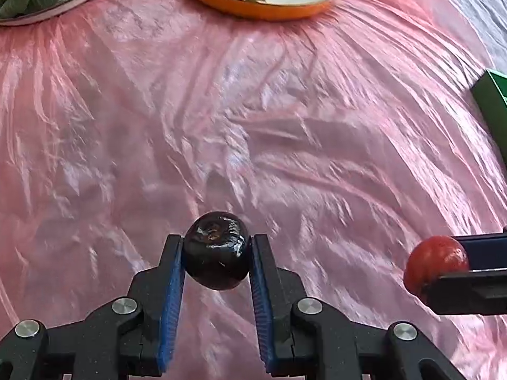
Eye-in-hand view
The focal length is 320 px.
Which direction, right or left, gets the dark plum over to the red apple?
Right.
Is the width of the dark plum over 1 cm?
Yes.
